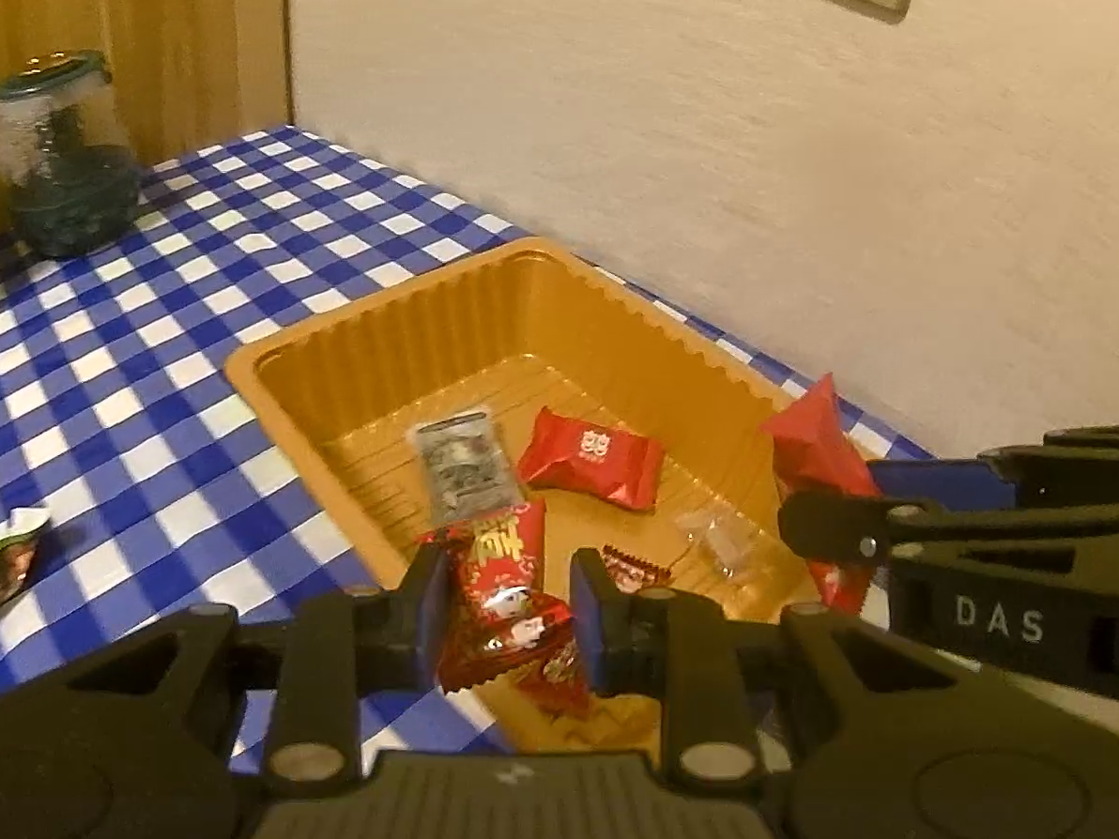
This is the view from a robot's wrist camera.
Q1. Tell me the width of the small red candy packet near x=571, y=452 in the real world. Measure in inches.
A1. That'd be about 1.4 inches.

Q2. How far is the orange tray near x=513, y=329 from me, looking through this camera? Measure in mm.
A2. Maybe 434 millimeters.

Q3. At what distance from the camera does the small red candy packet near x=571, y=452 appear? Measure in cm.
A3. Somewhere near 34.6 centimeters.

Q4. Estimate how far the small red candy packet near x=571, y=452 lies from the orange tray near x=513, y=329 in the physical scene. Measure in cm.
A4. That's roughly 11.5 centimeters.

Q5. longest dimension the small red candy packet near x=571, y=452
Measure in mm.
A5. Around 69 millimeters, longest side.

